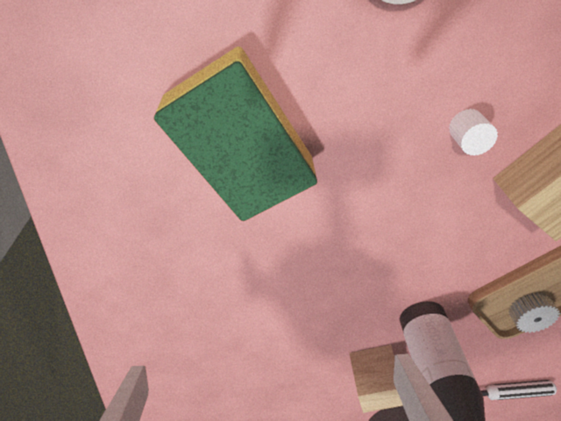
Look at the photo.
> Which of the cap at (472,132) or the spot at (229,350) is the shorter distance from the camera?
the cap at (472,132)
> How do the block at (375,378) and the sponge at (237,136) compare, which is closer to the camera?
the sponge
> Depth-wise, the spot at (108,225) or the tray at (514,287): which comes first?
the spot at (108,225)
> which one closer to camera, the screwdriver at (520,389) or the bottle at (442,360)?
the bottle
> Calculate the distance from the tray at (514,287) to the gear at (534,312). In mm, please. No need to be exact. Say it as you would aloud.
twenty-eight millimetres
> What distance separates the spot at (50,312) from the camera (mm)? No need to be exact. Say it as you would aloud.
one thousand three hundred seventy-four millimetres
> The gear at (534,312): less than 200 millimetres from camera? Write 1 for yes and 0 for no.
0
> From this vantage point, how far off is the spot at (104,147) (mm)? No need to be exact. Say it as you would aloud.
two hundred eighty-two millimetres
